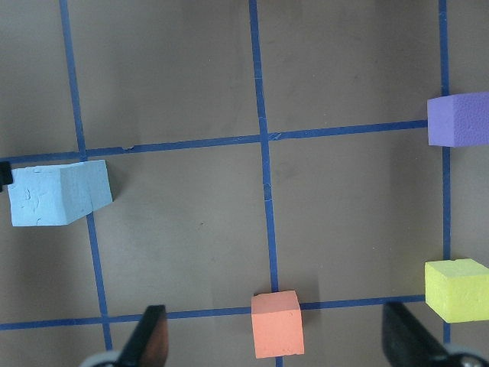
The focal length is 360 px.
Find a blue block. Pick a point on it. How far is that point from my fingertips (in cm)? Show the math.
Where the fingertips would meet: at (272, 311), depth: about 16.0 cm
Blue block: at (50, 195), depth: about 36.6 cm
Ahead = object depth - fingertip depth = 36.6 - 16.0 = 20.6 cm
Right of the fingertips: about -21.4 cm
Down from the fingertips: about -4.5 cm
Distance = sqrt(ahead^2 + right^2 + down^2) = sqrt(20.6^2 + (-21.4)^2 + (-4.5)^2) = 30.0 cm
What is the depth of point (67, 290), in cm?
50.2
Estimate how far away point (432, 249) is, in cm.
48.0
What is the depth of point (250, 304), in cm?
49.8
